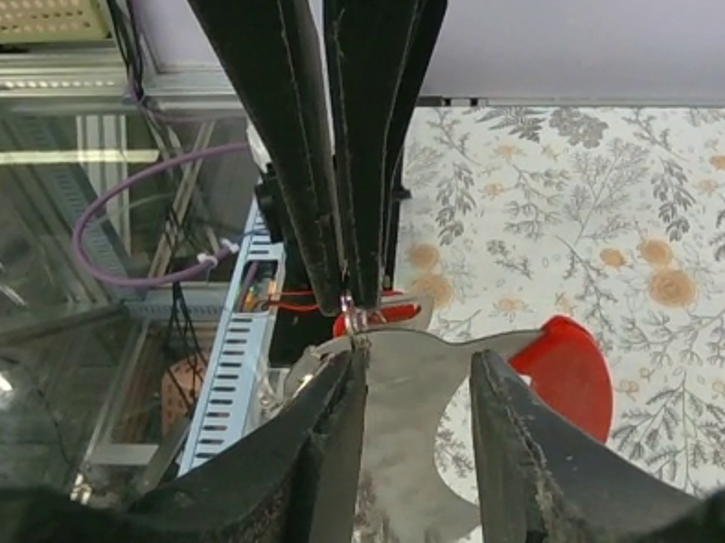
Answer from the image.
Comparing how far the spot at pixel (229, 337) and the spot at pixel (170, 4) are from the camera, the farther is the spot at pixel (170, 4).
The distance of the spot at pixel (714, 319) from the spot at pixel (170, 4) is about 62.9 cm.
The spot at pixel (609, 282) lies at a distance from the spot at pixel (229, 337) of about 31.8 cm.
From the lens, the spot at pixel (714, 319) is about 55.5 cm away.
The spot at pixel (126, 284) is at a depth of 63.6 cm.
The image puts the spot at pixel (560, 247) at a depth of 62.1 cm.
